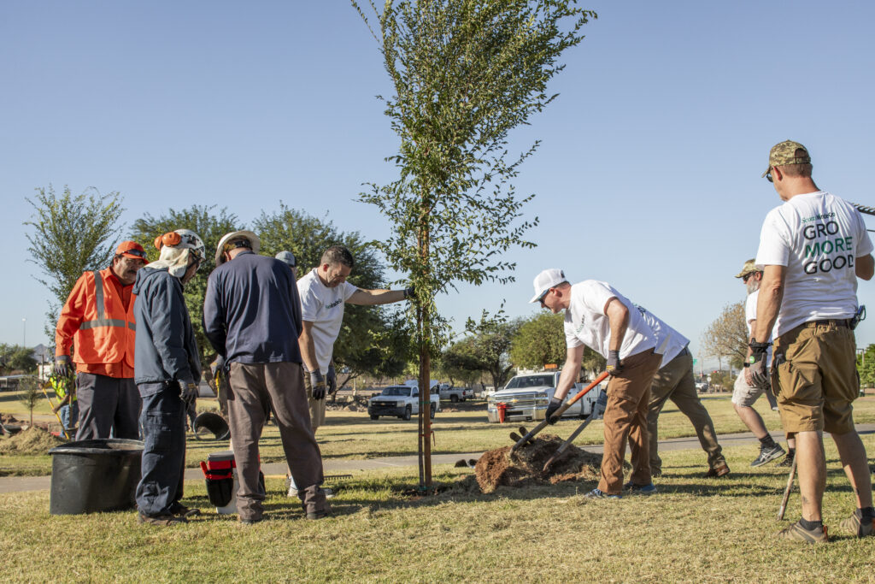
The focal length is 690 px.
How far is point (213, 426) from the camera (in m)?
6.801
